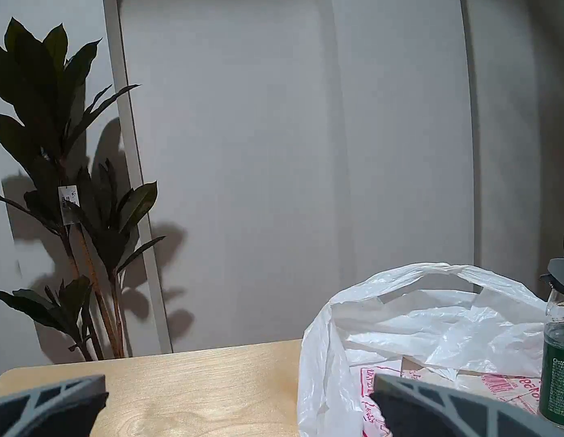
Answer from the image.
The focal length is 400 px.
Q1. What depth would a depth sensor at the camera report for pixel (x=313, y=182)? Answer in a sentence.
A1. The camera is separated from pixel (x=313, y=182) by 167.3cm.

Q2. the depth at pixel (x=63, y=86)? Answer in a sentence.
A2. Pixel (x=63, y=86) appears at a camera distance of 113.4cm.

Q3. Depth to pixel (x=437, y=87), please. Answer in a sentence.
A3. The camera is separated from pixel (x=437, y=87) by 150.3cm.

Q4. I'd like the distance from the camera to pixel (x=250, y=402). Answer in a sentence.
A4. The scene depth at pixel (x=250, y=402) is 42.7cm.

